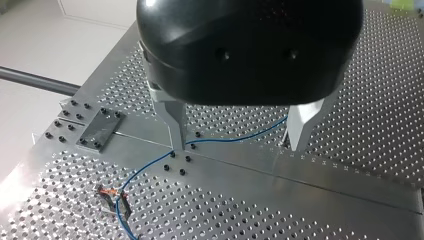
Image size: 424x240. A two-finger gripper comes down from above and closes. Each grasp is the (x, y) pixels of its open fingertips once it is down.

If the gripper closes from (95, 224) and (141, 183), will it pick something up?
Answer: Yes

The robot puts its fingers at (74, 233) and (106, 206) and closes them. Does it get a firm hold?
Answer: No

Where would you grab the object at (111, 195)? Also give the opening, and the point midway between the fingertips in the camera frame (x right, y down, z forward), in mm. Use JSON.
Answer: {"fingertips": [[104, 214], [132, 189]], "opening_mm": 42, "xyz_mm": [-114, 86, 360]}

